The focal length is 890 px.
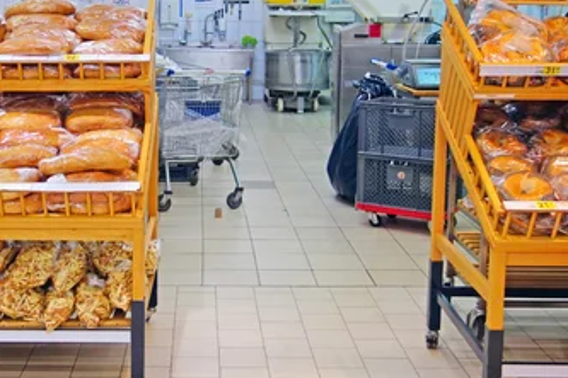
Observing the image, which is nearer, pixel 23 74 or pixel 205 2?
pixel 23 74

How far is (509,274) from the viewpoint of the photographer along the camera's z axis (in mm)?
3628

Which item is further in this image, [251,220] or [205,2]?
[205,2]

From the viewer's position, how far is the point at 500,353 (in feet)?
10.6

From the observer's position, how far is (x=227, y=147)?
673 cm

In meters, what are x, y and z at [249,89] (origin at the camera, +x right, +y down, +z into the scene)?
(-0.54, -1.58, 14.09)

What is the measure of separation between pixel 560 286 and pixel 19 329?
2.13 meters

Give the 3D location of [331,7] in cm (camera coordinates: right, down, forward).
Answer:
(70, -270, 1329)

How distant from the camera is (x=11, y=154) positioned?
325cm

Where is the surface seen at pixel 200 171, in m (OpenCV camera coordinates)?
(-0.79, -0.17, 8.33)

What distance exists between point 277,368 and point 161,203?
3099 mm

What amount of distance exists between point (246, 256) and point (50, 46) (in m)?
2.42

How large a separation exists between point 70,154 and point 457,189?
1.77 m

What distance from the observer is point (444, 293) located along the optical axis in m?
3.97

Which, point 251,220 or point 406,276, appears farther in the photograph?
point 251,220

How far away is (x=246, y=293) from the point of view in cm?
472

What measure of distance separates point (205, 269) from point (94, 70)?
6.54ft

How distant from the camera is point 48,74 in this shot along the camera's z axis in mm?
3358

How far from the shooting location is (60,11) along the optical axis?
12.3 feet

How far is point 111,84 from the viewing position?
11.0ft

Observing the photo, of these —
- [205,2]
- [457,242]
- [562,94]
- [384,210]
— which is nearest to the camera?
[562,94]

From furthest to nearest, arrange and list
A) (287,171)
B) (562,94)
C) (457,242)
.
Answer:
(287,171)
(457,242)
(562,94)

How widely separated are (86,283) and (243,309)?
1217 mm
